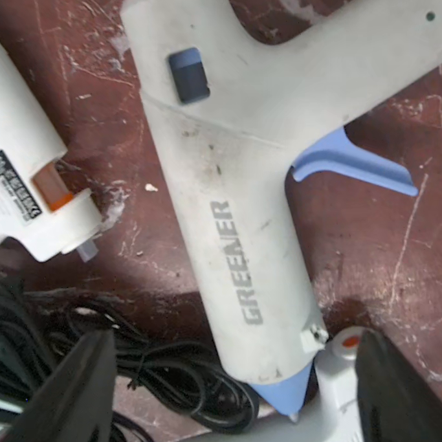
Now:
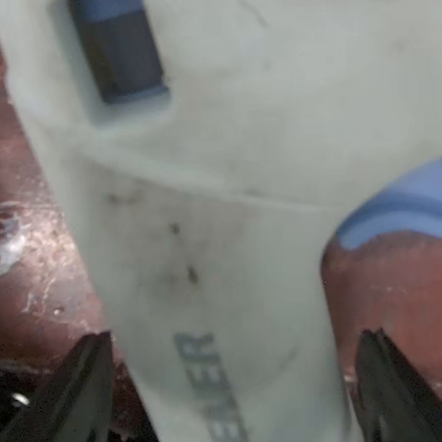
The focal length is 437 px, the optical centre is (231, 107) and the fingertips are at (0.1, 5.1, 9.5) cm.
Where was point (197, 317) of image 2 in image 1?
[221, 193]
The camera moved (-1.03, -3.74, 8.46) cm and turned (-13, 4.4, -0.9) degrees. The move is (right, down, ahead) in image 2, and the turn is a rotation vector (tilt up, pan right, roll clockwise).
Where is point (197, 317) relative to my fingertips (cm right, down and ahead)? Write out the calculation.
Same point in image 1: (221, 193)
Lens distortion: small
Without the rotation = (221, 193) rotated by (13, -4.4, 0.9) degrees = (187, 92)
Shift in y = 92 − 317 = -225 px
Pixels from centre = 92 − 107 = -15 px
Depth = (focal length × move down − pixels from centre × move ahead) / shift = (437 × (-3.74) − (-15) × 8.46) / (-225) = (-1634.38 − (-126.9)) / (-225) = -1507.48 / (-225) = 6.7 cm
Right of the camera ≈ -0.5 cm
Down from the camera ≈ 3.0 cm
From the fingertips = (right, down, depth) − fingertips = (-0.5, 3.0, 6.7) − (0.1, 5.1, 9.5) = (-0.6, -2.1, -2.8) cm
Between the fingers? no
